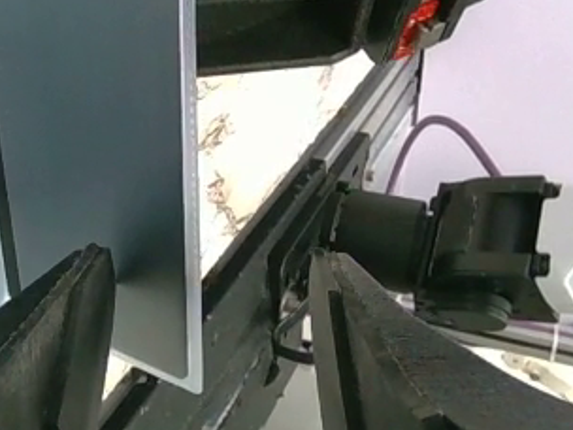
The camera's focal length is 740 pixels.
Estimate the distance between the camera and pixel <475, 206>. Reply in plain English. -> Depth: 0.448 m.
Say how far pixel <455, 112> is from pixel <453, 270>. Reply in plain English. -> ~0.358 m
Pixel <453, 270> is how far from the camera? Reply in plain English. -> Close to 0.435 m.
How far does the camera sit from pixel <134, 214>? Reply in plain English. -> Pixel <134, 214> sits about 0.145 m away.
Are the camera and pixel <166, 59> more than 0.3 m apart? -> No
How far into the scene is pixel <455, 112>, counting from the camera? Reply in plain English. -> About 0.757 m.
Which is further into the scene, pixel <159, 44> or pixel <189, 368>? Reply in plain English. -> I'd go with pixel <189, 368>.
What's the as-the-crow-flies distance from pixel <134, 214> to pixel <159, 44>? Reply in plain English. -> Looks like 0.036 m.
